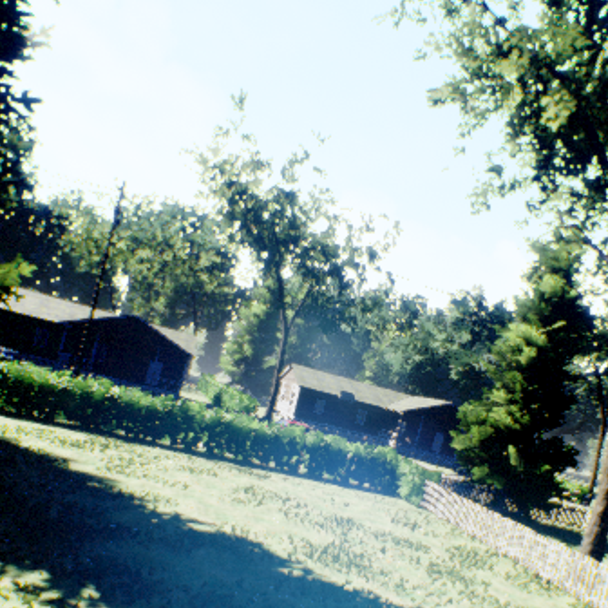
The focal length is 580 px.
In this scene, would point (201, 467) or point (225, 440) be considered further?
point (225, 440)

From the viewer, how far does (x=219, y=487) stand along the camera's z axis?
1976 cm

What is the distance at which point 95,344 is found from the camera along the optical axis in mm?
49843

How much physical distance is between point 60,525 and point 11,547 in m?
1.77

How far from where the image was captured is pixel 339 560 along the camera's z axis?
45.2 ft

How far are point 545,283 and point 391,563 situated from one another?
68.6 ft

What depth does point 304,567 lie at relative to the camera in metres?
12.8

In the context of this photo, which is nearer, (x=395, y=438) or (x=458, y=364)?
(x=395, y=438)

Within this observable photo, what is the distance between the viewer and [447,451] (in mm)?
65318

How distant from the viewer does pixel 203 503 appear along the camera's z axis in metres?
16.8

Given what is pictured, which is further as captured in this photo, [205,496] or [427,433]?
[427,433]

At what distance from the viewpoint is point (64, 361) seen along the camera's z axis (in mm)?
49234

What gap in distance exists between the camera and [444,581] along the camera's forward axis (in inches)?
550

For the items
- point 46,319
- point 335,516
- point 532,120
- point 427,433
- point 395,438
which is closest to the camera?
point 335,516

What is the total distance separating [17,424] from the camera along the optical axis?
74.7ft

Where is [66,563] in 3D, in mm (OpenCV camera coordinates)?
(-4248, 4683, 9933)

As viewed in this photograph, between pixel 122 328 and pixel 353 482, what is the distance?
1124 inches

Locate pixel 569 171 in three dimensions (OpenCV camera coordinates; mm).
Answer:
(9424, -4471, 21133)

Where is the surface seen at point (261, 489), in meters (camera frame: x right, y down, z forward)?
(-1.59, 7.10, 21.05)

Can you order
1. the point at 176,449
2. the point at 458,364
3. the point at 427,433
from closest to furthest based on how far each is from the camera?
the point at 176,449, the point at 427,433, the point at 458,364

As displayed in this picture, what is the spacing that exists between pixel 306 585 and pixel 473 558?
28.3ft

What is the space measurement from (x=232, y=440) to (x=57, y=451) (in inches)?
359

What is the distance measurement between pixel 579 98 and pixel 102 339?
46.4 meters
